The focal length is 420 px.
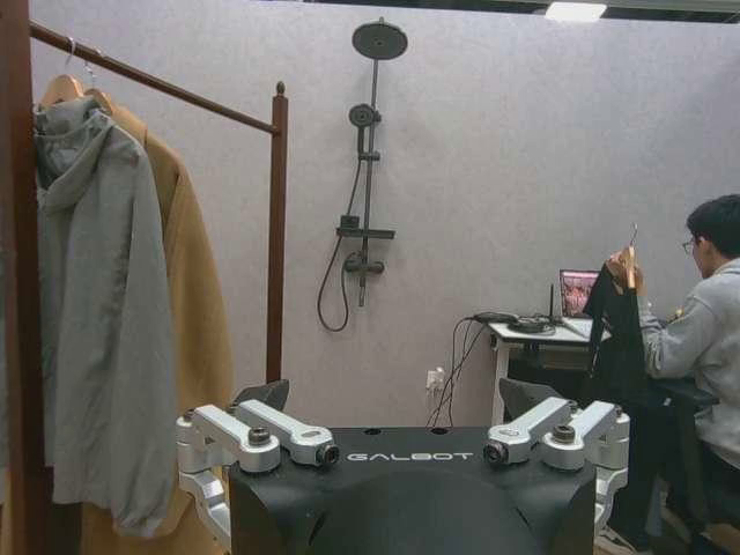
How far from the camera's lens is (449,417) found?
2.059 metres

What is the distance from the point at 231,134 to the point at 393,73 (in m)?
0.808

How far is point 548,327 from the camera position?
1.691 meters

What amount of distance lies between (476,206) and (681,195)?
0.983m

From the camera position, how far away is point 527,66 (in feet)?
6.286

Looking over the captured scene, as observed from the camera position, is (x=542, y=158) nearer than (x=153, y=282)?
No

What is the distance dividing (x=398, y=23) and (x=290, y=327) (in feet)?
4.935

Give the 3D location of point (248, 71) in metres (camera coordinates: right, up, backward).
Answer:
(-0.524, 0.942, -1.932)

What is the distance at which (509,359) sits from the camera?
1.819 m

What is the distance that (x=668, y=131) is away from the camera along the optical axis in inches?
76.48

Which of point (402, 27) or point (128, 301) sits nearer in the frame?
point (128, 301)

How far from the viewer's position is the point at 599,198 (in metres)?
1.971

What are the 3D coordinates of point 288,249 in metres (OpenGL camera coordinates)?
(-0.347, 0.117, -2.019)

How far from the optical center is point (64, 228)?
0.653 metres

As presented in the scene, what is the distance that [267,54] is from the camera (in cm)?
192.3

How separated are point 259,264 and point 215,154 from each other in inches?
21.99

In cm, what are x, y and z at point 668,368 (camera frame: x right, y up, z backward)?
(88.4, -27.2, -118.5)

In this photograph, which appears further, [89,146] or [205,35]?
[205,35]

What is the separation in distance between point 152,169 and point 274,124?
0.690 metres

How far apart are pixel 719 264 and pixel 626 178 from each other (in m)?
0.845

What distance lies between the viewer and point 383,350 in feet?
6.759
